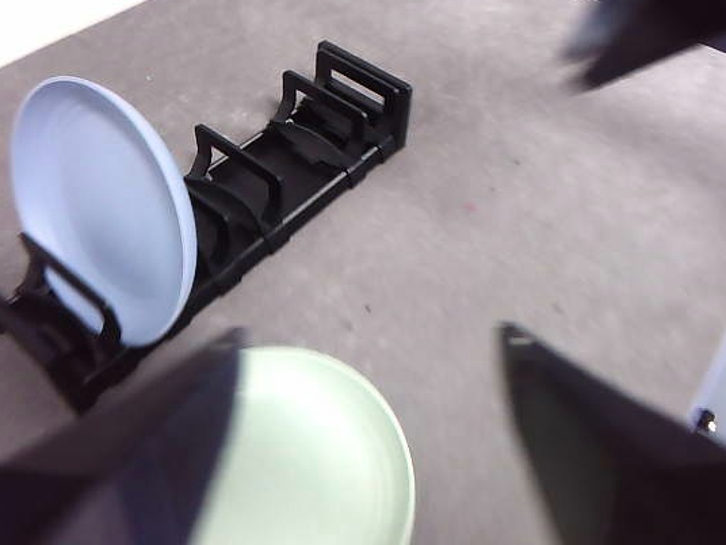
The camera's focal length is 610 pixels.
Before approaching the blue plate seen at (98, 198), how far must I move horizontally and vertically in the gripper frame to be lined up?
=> You'd move 20.7 centimeters to the left and 7.6 centimeters down.
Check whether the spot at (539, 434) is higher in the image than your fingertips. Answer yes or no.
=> No.
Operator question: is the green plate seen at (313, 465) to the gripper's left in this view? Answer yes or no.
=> yes
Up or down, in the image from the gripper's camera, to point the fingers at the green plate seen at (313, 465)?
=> Down, in the camera frame.
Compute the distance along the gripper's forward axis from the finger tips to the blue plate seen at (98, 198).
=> 32.8 centimeters from the fingertips.
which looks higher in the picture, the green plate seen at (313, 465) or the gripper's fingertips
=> The gripper's fingertips are higher in the picture.
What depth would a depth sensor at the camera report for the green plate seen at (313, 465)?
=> Around 43.3 centimeters.
